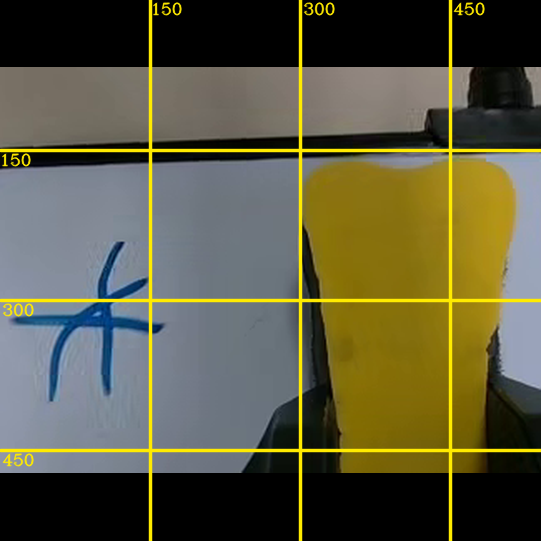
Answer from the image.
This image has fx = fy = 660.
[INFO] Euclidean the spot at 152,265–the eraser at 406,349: 60 mm
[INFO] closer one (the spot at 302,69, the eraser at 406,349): the eraser at 406,349
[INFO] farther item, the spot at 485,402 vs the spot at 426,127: the spot at 426,127
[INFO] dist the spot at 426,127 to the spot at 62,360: 87 mm
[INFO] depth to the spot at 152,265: 132 mm
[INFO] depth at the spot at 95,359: 127 mm
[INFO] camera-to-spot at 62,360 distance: 127 mm
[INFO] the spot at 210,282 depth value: 129 mm
